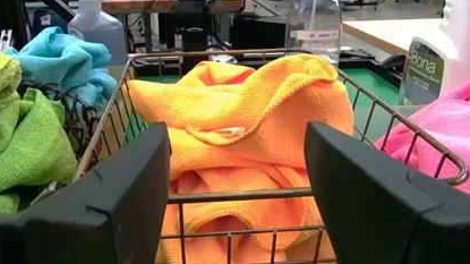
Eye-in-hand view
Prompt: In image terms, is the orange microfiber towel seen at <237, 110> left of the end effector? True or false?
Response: false

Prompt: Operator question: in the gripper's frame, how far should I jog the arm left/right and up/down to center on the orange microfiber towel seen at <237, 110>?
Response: It's 0.019m right and 0.074m down.

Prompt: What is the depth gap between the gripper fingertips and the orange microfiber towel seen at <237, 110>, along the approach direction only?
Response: Around 0.183m forward.

